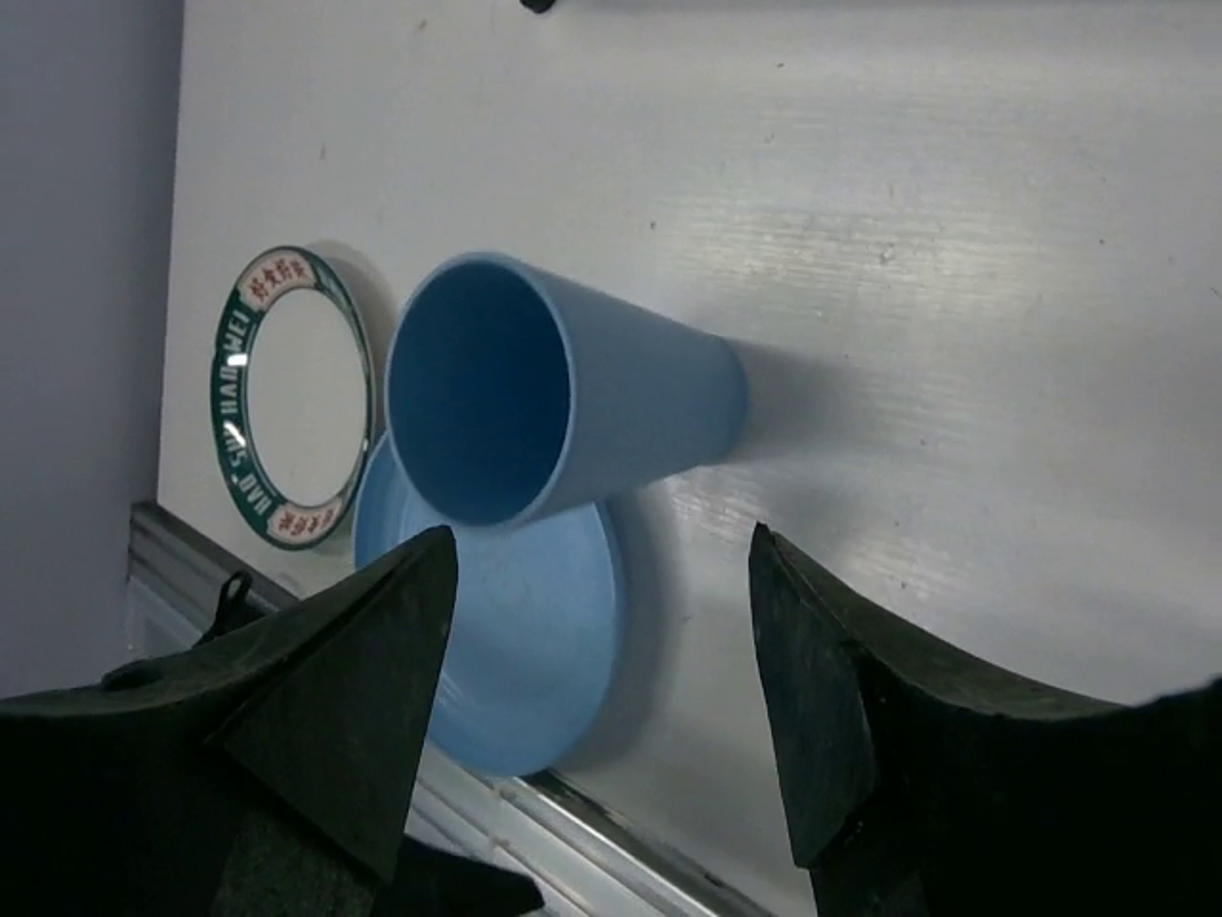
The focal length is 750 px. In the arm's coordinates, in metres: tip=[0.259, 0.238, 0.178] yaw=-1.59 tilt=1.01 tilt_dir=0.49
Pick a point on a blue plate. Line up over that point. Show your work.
Blue plate: at (531, 650)
Where the gripper would land: (895, 487)
Gap right in the picture ~ -0.184 m
Gap up in the picture ~ -0.095 m
Picture right, in the arm's axes = (cos(yaw), sin(yaw)) = (cos(-1.59), sin(-1.59)) = (-0.019, -1.000)
Picture up, in the arm's axes = (-sin(yaw), cos(yaw)) = (1.000, -0.019)
Move = gap right * picture right + gap up * picture up = -0.184 * (-0.019, -1.000) + (-0.095) * (1.000, -0.019) = (-0.092, 0.186) m
Goal = tip + move = (0.259, 0.238) + (-0.092, 0.186) = (0.167, 0.424) m
Length of the move = sqrt((-0.092)**2 + 0.186**2) = 0.208 m
Lined up already (within 0.02 m)? 0.208 >= 0.02, so no
